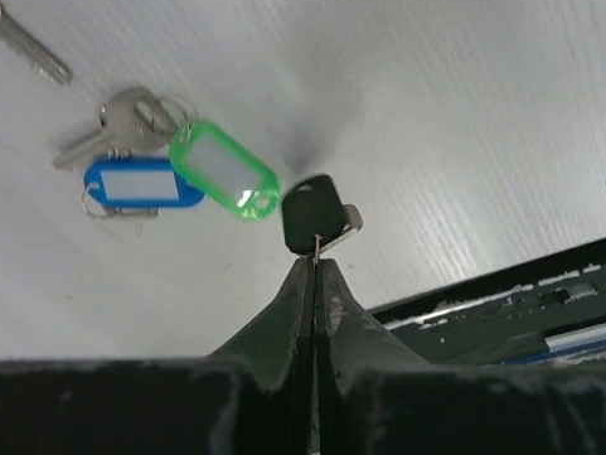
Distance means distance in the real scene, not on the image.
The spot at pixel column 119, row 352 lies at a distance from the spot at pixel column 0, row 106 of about 16.7cm.
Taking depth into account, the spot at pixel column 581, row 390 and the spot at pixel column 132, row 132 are 18.1cm apart.
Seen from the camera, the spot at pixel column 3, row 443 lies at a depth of 3.2cm.
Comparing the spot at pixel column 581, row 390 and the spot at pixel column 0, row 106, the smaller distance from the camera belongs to the spot at pixel column 581, row 390.
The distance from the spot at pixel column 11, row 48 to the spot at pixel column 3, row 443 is 17.3cm.
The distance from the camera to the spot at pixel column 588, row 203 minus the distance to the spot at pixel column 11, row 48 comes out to 2.8cm.
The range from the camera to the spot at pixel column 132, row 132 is 18.6cm.
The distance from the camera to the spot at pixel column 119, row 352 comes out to 30.1cm.
